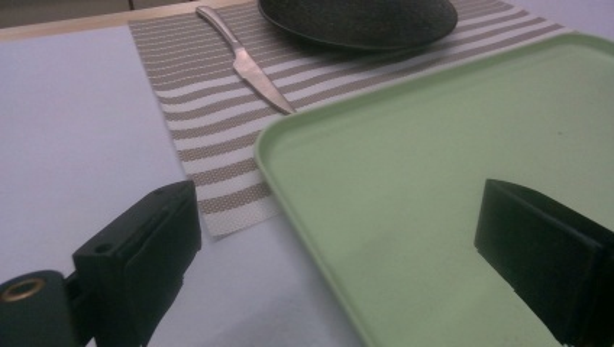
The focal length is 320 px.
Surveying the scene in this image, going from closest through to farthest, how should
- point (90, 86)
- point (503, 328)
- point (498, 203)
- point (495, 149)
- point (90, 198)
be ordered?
1. point (498, 203)
2. point (503, 328)
3. point (90, 198)
4. point (495, 149)
5. point (90, 86)

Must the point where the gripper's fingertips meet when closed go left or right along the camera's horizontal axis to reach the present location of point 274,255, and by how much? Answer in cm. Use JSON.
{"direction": "left", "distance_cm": 2.6}

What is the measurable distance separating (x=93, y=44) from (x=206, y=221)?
24.9 cm

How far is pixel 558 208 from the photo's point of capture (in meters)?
0.073

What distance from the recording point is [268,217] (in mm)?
175

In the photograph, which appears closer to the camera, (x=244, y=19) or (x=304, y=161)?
(x=304, y=161)

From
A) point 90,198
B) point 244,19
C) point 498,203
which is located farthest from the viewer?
point 244,19

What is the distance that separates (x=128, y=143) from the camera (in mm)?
209

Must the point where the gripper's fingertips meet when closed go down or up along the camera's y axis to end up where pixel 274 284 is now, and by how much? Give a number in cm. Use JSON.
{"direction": "down", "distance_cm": 4.6}

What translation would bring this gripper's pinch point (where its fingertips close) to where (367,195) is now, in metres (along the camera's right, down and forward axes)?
(0.026, 0.006, 0.072)

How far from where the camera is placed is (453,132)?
0.226 m

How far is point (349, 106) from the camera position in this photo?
233mm

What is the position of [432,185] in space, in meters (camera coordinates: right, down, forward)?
(0.077, 0.007, 0.193)

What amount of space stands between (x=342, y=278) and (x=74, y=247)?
0.136 metres

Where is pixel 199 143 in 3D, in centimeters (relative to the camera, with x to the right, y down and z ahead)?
(-7.3, -2.0, 21.2)

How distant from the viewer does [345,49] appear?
27.3cm

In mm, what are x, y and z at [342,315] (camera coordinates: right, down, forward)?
(16, 65, 143)

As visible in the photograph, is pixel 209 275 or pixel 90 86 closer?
pixel 209 275

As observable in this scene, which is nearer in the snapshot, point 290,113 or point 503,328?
point 503,328

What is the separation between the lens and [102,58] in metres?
0.281

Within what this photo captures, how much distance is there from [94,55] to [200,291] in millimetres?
258

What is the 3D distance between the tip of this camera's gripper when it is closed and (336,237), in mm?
60

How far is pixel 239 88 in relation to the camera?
256mm

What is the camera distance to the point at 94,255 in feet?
0.191

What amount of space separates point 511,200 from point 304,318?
10.0 centimetres

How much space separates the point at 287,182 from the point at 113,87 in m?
0.175

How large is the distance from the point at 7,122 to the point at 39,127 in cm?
2.5
